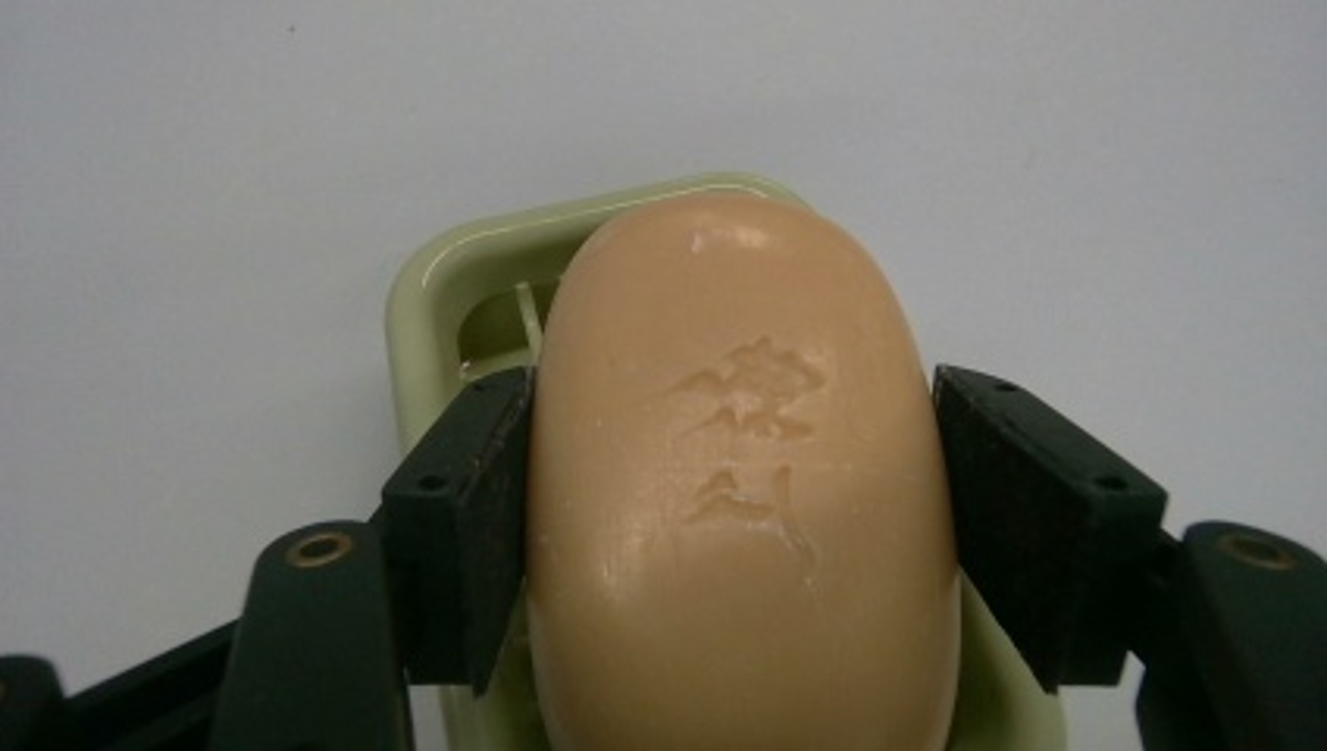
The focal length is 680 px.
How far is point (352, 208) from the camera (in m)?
0.168
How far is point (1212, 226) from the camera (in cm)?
17.8
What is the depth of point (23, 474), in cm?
13.6
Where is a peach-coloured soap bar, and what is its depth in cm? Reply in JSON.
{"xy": [743, 571], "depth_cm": 7.2}
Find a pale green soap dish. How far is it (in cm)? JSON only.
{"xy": [477, 283], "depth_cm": 13.0}
